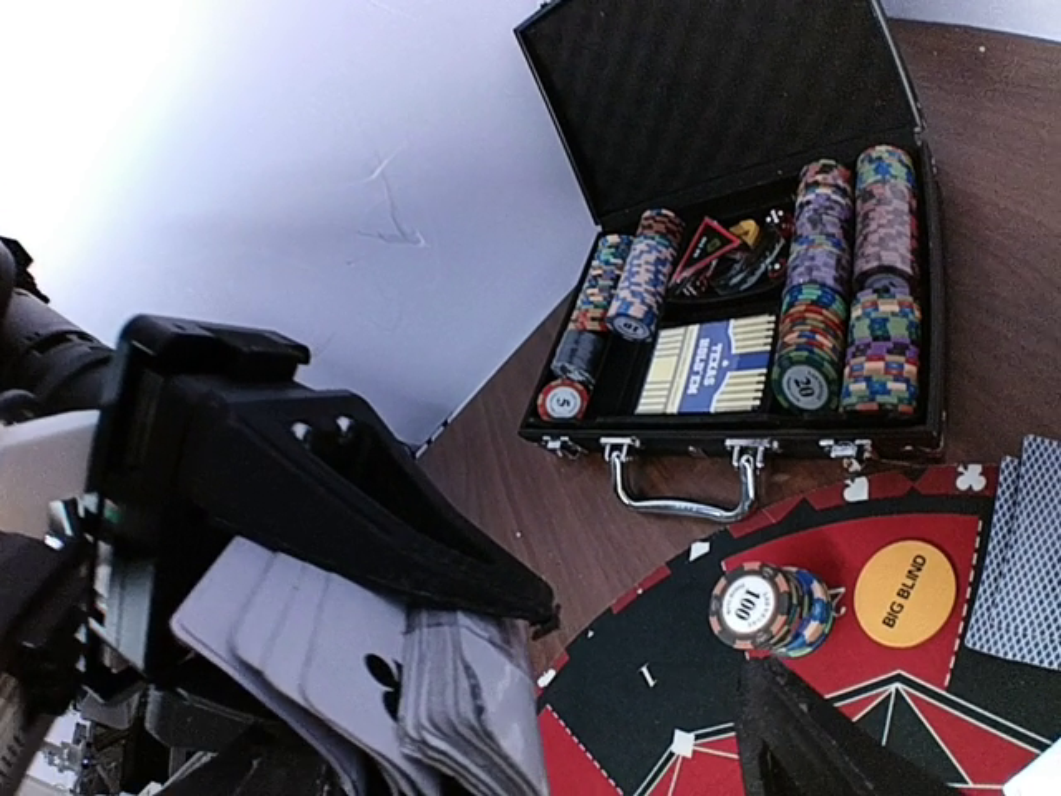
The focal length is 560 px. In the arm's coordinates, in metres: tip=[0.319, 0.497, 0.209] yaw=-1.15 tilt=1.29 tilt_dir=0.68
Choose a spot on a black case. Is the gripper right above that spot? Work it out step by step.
Black case: pixel (690, 106)
Spot straight below the gripper: (547, 696)
Gap right in the picture ≈ 0.077 m
Gap up in the picture ≈ 0.404 m
Picture right, in the arm's axes = (cos(yaw), sin(yaw)) = (cos(-1.15), sin(-1.15)) = (0.408, -0.913)
Picture up, in the arm's axes = (-sin(yaw), cos(yaw)) = (0.913, 0.408)
Move = gap right × picture right + gap up × picture up = 0.077 × (0.408, -0.913) + 0.404 × (0.913, 0.408) = (0.400, 0.095) m
New position = tip + move = (0.319, 0.497) + (0.400, 0.095) = (0.719, 0.592) m
Length of the move = √(0.400² + 0.095²) = 0.411 m
Lined up (within 0.02 m)? 0.411 ≥ 0.02, so no
